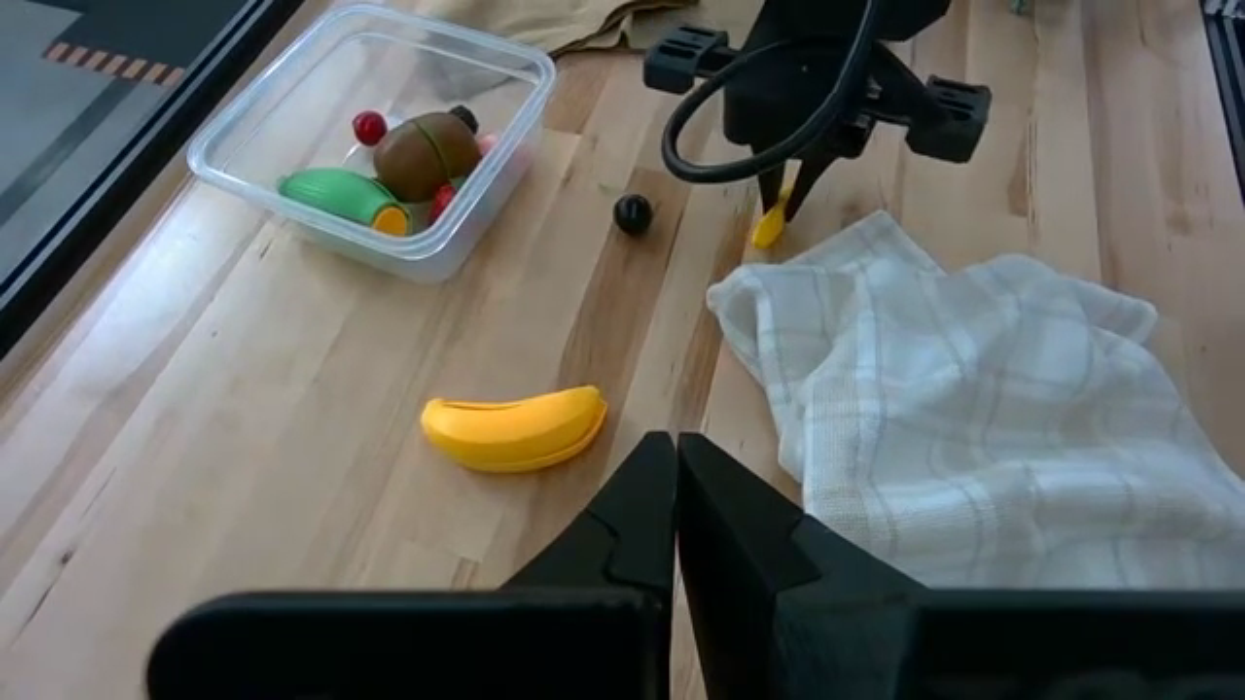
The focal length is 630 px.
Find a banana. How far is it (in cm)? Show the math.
Location: (520, 436)
Opposite edges: (430, 439), (602, 425)
Span in the image = √((602 − 430)² + (439 − 425)²) = 173 px
Physical span ≈ 8.8 cm
Distance = focal length × physical span / span in the image = 630 × 8.8 / 173 = 32.0 cm
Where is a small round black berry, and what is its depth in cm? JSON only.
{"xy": [633, 210], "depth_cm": 39.7}
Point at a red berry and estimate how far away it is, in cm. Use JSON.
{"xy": [364, 117], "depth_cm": 43.3}
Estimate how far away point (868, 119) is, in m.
0.290
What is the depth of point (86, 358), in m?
0.369
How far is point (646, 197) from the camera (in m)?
0.424
